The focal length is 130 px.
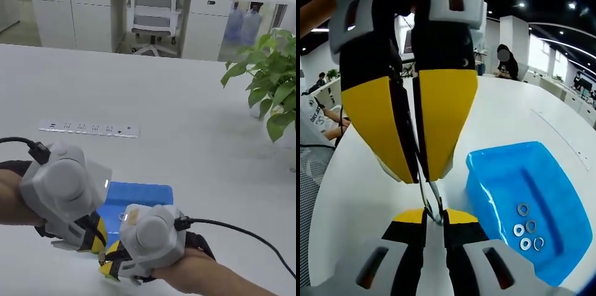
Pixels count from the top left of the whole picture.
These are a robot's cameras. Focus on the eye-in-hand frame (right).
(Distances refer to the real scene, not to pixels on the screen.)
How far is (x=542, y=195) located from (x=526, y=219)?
47mm

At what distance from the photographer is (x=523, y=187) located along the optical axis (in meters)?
0.16

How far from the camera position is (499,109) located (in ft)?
1.11

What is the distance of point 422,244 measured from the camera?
6.1cm

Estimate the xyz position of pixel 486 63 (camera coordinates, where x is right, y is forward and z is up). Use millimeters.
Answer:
(1248, 3305, 2613)

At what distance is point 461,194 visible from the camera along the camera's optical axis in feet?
0.50

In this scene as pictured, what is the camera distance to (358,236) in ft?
0.32

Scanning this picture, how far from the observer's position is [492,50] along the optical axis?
119.78 inches

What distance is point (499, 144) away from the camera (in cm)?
22.7

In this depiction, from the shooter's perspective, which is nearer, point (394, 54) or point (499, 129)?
point (394, 54)

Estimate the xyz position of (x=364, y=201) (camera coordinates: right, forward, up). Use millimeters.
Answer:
(-107, 134, -69)

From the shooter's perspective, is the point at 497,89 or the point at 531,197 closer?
the point at 531,197

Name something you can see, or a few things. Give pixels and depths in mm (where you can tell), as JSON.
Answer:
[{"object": "tweezers", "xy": [431, 199]}, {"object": "blue container", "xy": [497, 166], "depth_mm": 155}]

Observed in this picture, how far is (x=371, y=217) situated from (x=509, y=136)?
272 mm

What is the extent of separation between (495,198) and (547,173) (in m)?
0.08

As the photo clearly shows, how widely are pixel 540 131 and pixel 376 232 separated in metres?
0.39

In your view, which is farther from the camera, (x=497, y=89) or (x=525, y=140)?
(x=497, y=89)

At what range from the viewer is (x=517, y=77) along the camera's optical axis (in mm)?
1746
